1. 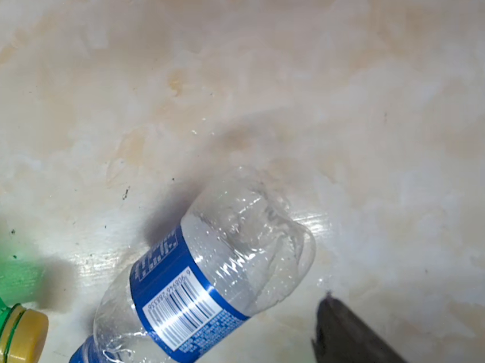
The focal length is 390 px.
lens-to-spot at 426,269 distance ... 0.269 m
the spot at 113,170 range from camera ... 0.235 m
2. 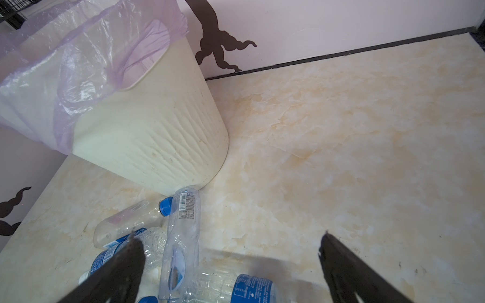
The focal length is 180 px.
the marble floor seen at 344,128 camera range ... 0.357 m
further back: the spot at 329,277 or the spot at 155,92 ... the spot at 155,92
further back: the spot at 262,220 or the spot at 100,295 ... the spot at 262,220
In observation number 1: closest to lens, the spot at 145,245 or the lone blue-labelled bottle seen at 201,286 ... the lone blue-labelled bottle seen at 201,286
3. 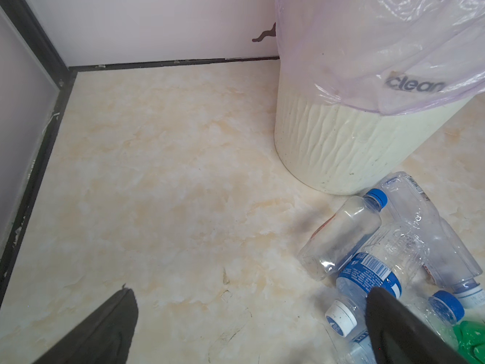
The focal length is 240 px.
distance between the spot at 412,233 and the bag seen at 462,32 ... 0.251 m
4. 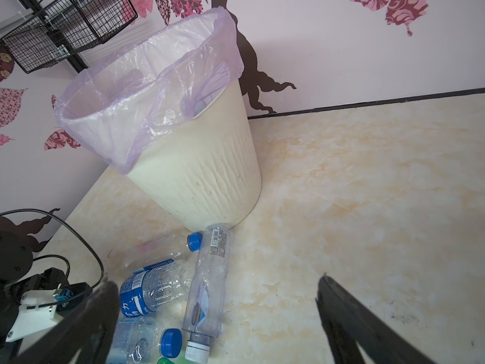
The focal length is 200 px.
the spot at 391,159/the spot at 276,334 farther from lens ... the spot at 391,159
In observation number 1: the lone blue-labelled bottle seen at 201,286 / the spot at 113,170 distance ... 0.087 m
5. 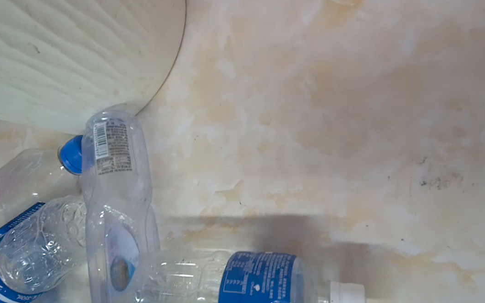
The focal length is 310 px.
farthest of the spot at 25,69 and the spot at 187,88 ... the spot at 187,88
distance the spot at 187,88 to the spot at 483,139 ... 0.242 m
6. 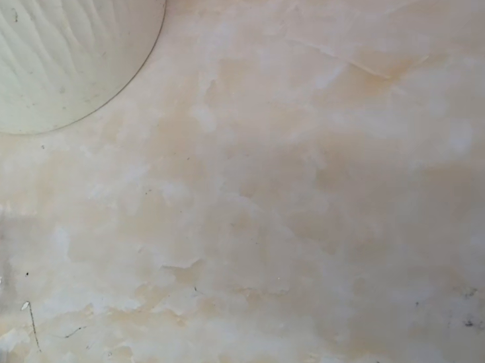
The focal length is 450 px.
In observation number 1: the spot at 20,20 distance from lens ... 0.205 m
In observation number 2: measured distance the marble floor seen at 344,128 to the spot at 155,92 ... 0.333 m
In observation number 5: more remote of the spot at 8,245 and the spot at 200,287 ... the spot at 8,245
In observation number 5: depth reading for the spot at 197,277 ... 0.210 m
